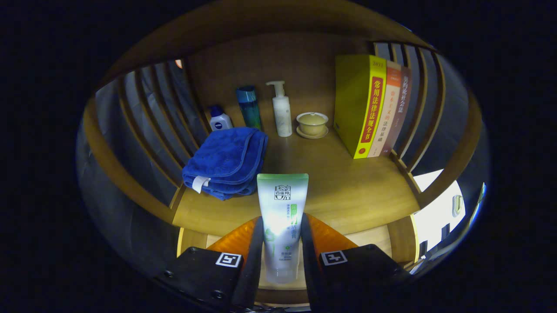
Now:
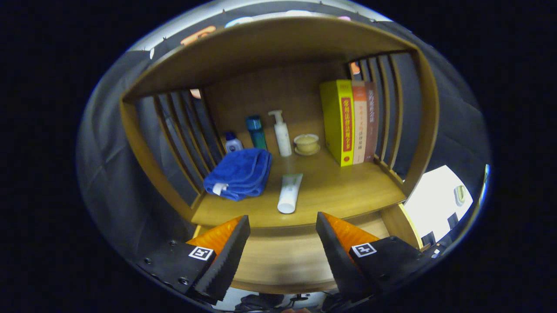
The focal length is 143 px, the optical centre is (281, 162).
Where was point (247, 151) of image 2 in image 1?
[237, 130]
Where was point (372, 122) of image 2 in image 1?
[400, 113]
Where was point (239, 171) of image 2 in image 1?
[224, 162]
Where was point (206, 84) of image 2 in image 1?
[191, 52]
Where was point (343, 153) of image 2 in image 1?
[361, 144]
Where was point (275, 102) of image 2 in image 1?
[276, 71]
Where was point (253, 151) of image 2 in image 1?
[244, 131]
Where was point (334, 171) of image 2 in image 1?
[344, 163]
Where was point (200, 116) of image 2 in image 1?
[180, 88]
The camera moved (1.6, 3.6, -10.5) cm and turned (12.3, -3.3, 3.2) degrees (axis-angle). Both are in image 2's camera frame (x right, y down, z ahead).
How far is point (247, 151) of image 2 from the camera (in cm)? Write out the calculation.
Same point in image 1: (237, 130)
Lens distortion: too large to triangulate
Depth by eye ≈ 44.9 cm
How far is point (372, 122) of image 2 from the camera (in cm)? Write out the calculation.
Same point in image 1: (400, 113)
Lens distortion: too large to triangulate
Depth by eye ≈ 33.2 cm
